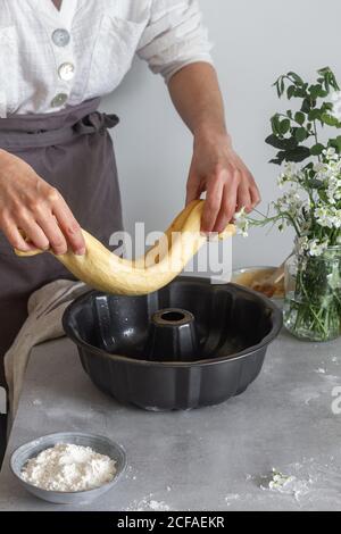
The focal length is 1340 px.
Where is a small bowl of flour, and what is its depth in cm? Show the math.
Location: (68, 467)
Endpoints: (11, 469), (125, 464)
Size in the image = √((125 - 11)² + (469 - 464)²) = 114 px
True size ≈ 11.6 cm
Depth = focal length × true size / size in the image = 1340 × 11.6 / 114 = 136.4 cm
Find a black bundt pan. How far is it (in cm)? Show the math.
Location: (142, 338)
Endpoints: (78, 347), (274, 338)
Size in the image = √((274 - 78)² + (347 - 338)²) = 196 px
True size ≈ 23.3 cm
Depth = focal length × true size / size in the image = 1340 × 23.3 / 196 = 159.3 cm
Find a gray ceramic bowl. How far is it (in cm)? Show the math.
Location: (73, 440)
Endpoints: (10, 467), (125, 460)
Size in the image = √((125 - 10)² + (467 - 460)²) = 115 px
True size ≈ 12.0 cm
Depth = focal length × true size / size in the image = 1340 × 12.0 / 115 = 139.8 cm
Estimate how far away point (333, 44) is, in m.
1.928
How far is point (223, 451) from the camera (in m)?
1.436
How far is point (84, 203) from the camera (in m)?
1.839
